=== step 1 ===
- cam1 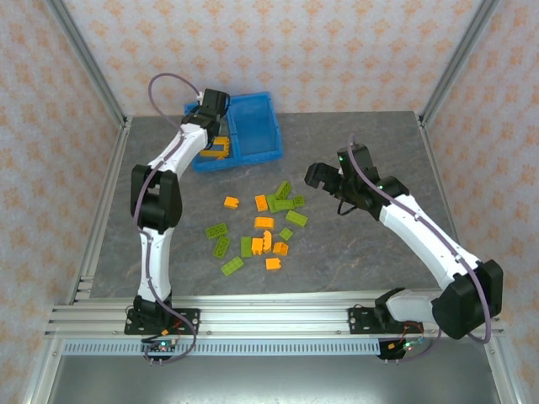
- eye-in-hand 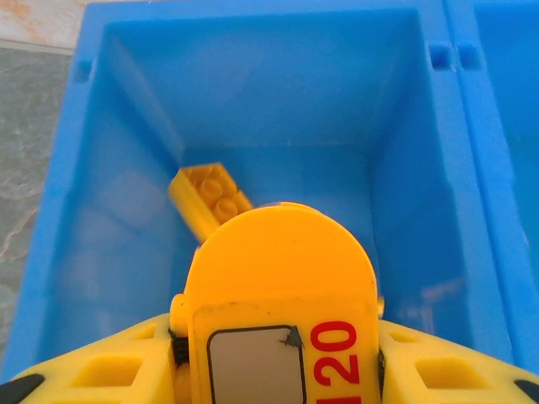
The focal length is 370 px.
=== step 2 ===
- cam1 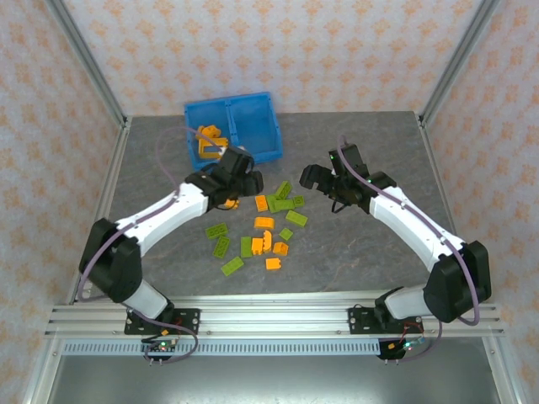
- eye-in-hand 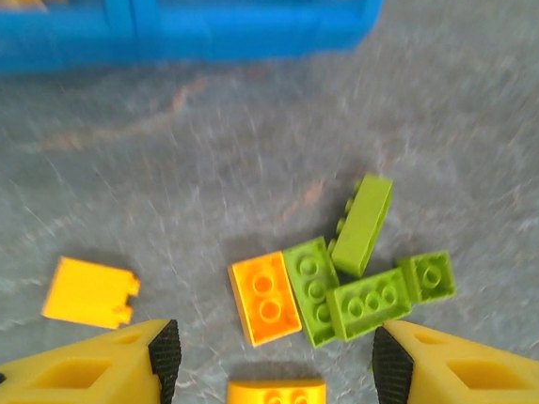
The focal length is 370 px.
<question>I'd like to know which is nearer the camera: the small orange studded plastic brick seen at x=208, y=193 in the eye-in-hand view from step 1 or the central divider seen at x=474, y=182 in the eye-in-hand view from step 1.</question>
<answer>The central divider is nearer.</answer>
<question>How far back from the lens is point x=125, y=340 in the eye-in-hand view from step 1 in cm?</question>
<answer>Maybe 7.7 centimetres.</answer>
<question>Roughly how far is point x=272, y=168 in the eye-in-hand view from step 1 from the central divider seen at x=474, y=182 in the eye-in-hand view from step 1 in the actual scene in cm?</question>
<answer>approx 13.6 centimetres</answer>
